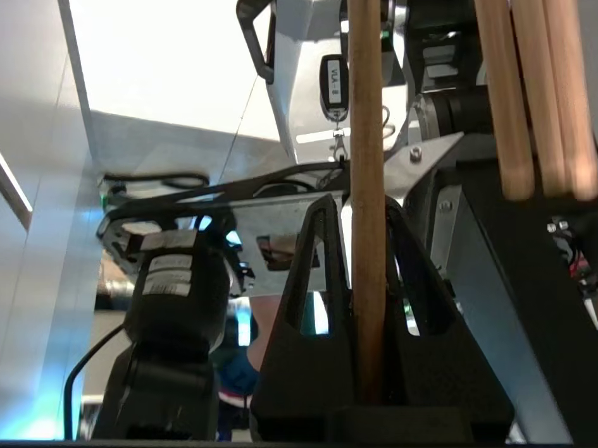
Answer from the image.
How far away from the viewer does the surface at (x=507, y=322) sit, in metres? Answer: Around 0.265 m
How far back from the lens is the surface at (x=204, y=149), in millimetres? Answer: Around 1192 mm
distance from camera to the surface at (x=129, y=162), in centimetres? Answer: Around 121.7 cm
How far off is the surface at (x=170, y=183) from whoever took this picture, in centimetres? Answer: Around 130.9 cm
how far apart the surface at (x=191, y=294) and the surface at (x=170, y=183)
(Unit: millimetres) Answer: Around 1031 mm
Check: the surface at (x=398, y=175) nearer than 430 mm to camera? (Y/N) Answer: Y
